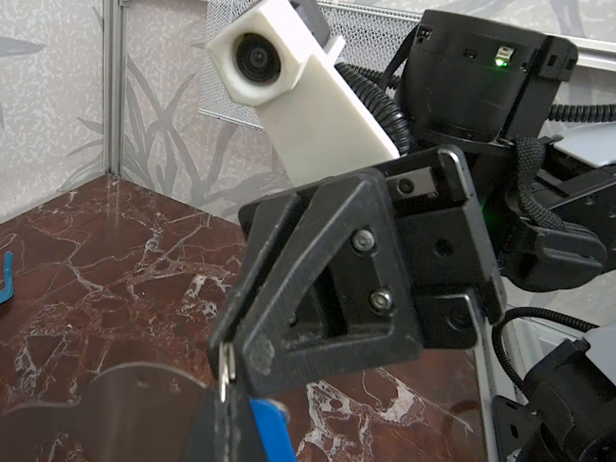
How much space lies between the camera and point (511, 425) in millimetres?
517

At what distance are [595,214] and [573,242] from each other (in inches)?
0.89

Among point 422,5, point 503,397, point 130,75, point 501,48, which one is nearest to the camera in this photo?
point 501,48

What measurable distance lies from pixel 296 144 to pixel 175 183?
27.26 inches

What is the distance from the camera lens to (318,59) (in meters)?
0.15

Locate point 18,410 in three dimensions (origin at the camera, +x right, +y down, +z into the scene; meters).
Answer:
(-0.280, 0.164, 0.349)

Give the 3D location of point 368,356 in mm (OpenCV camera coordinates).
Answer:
(18, 38, 145)

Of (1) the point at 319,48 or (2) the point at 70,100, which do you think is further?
(2) the point at 70,100

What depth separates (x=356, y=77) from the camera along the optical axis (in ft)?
0.61

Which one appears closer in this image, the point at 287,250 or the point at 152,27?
the point at 287,250

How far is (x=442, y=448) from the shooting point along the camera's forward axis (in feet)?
1.56

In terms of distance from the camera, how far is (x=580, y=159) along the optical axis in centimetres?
26.6

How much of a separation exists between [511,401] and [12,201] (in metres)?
0.78

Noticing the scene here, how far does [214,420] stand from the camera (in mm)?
82

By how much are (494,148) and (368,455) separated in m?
0.33

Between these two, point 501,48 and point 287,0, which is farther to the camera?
point 501,48

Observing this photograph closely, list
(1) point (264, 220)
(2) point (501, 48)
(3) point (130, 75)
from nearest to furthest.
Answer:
(1) point (264, 220), (2) point (501, 48), (3) point (130, 75)

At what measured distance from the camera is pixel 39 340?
0.41 meters

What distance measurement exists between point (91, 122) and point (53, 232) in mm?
271

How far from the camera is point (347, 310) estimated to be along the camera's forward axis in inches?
6.21

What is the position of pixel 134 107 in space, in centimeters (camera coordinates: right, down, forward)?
(-37.0, -24.6, 76.1)

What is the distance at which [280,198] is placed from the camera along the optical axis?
17.5 centimetres

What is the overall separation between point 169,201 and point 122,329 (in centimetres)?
32.7
